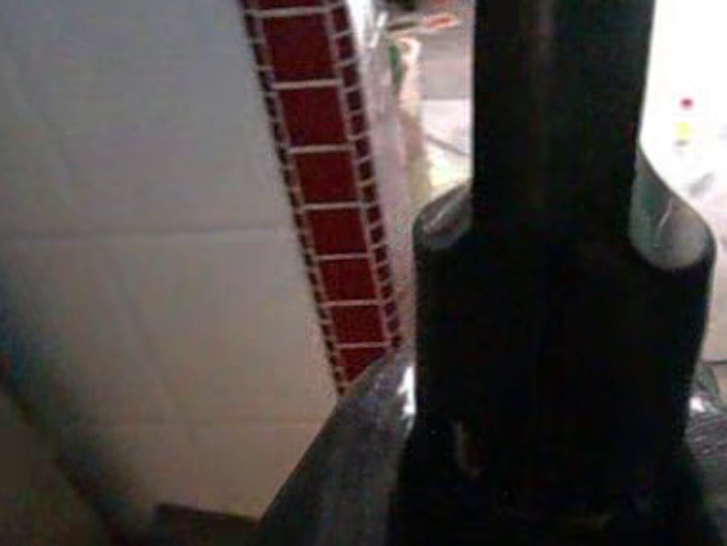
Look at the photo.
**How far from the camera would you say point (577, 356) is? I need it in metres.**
0.056

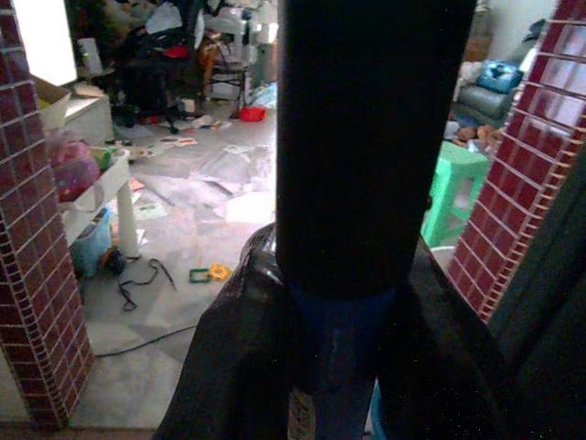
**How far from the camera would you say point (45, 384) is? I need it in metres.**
0.749

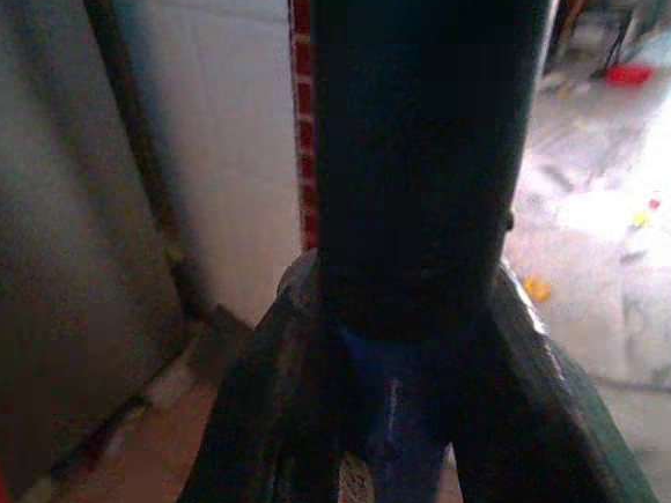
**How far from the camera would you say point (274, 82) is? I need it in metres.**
0.632

